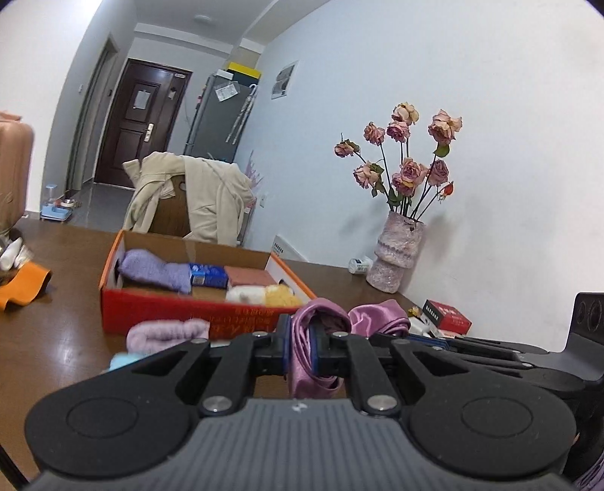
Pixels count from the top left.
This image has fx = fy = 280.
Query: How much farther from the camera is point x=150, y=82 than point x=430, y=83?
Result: 2614 millimeters
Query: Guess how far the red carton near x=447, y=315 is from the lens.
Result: 622 millimeters
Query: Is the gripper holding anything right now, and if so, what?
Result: Yes, it appears to be holding a bunched-up, shiny mauve-pink piece of fabric between its jaws.
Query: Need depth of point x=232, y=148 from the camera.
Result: 2962 millimeters
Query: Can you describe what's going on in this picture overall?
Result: A black gripper reaches over a brown table in a white-walled room, with an open red box of soft and small items in front of it. A vase of pink, dried-looking flowers stands to the right, and a chair draped with a cream-coloured garment is behind the table. Further back there is a dark brown door and a tall grey fridge-like cabinet.
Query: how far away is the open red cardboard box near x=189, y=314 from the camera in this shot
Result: 339 millimeters
